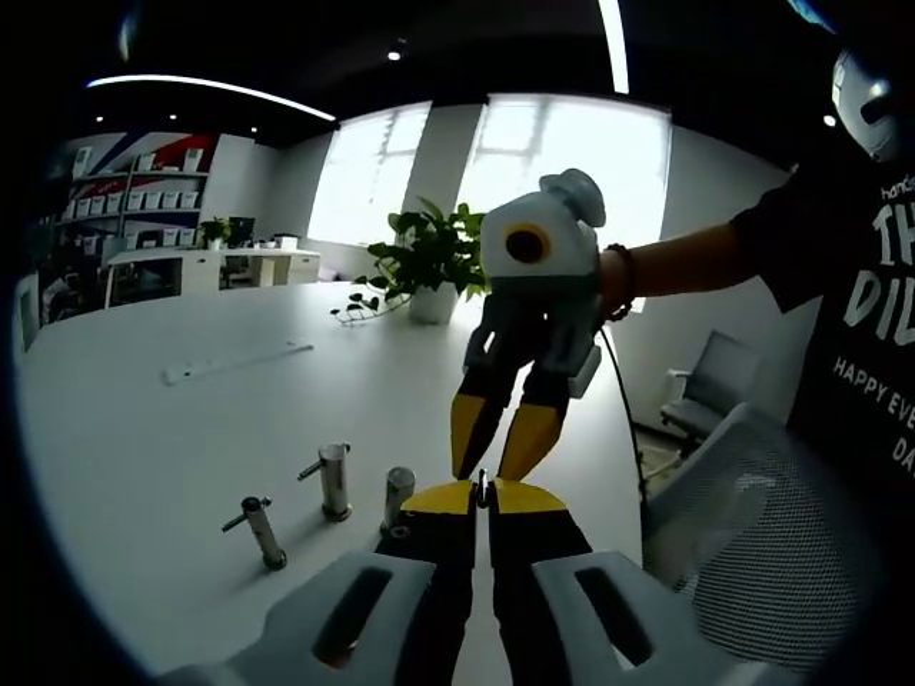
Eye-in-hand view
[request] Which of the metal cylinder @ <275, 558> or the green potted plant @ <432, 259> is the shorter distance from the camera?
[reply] the metal cylinder
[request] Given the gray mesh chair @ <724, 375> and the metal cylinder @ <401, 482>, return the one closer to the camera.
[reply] the metal cylinder
